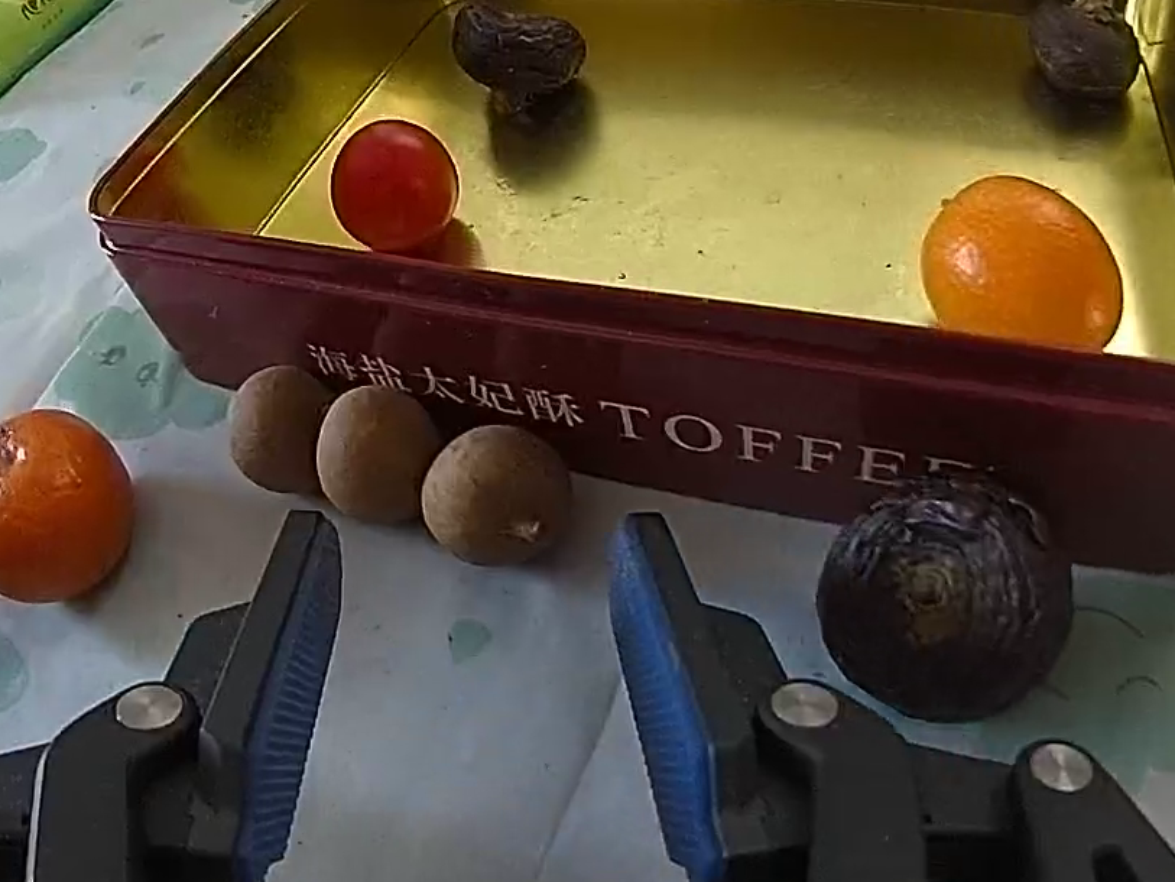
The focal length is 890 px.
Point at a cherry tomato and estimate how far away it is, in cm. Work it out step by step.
Position in the image: (392, 184)
Edge pixels: (330, 187), (458, 187)
Size in the image = 458 − 330 = 128 px
True size ≈ 3.1 cm
Distance = focal length × true size / size in the image = 890 × 3.1 / 128 = 21.6 cm
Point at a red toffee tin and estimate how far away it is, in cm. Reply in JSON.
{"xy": [768, 401], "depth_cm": 12.6}
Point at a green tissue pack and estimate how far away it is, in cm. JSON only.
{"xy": [6, 3], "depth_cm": 37.8}
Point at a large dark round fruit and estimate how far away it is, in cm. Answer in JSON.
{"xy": [941, 610], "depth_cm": 10.5}
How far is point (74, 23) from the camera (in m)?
0.419
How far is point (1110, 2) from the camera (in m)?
0.185
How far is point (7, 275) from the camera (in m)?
0.271
